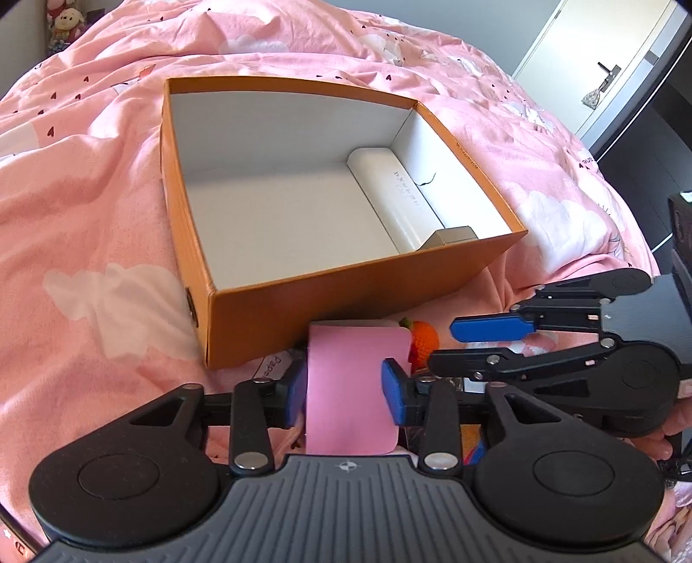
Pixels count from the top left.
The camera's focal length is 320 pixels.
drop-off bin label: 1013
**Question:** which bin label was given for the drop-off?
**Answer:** The drop-off bin label is 1013.

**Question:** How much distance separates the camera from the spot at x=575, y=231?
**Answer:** about 0.331 m

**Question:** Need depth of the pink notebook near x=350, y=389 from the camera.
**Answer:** about 0.204 m

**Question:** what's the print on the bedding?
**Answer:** It has white clouds and small dark hearts on it.

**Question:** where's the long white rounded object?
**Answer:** It's inside the open box, towards the right side.

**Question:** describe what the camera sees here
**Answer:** Black gripper jaws are around a flat pink item on a bed, with an open box behind it and another gripper on the right.

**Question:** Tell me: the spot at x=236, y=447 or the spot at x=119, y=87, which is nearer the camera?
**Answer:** the spot at x=236, y=447

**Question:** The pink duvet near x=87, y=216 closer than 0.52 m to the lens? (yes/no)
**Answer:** yes

